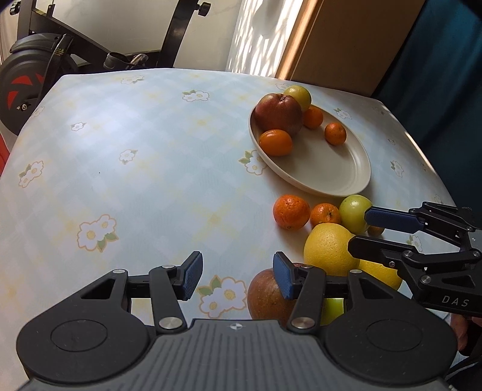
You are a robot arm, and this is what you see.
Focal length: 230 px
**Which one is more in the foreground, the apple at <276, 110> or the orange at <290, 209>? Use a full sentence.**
Of the two, the apple at <276, 110> and the orange at <290, 209>, the one nearest the camera is the orange.

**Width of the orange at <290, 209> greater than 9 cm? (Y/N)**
N.

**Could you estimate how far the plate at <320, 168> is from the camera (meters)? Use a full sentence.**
From the lens, the plate at <320, 168> is about 0.298 m away.

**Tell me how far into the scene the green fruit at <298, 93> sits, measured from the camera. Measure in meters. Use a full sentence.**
The green fruit at <298, 93> appears at a camera distance of 0.302 m.

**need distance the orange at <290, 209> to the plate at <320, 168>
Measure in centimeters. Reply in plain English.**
Straight-line distance, the orange at <290, 209> to the plate at <320, 168>: 11.8 cm.

